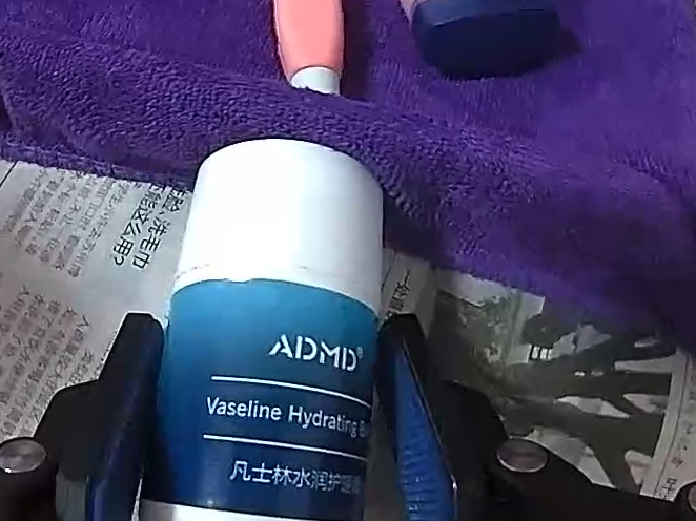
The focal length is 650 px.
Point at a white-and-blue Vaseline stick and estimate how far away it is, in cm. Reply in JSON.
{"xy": [248, 515], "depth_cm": 8.1}
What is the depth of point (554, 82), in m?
0.15
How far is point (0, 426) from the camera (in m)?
0.12
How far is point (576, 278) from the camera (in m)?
0.11
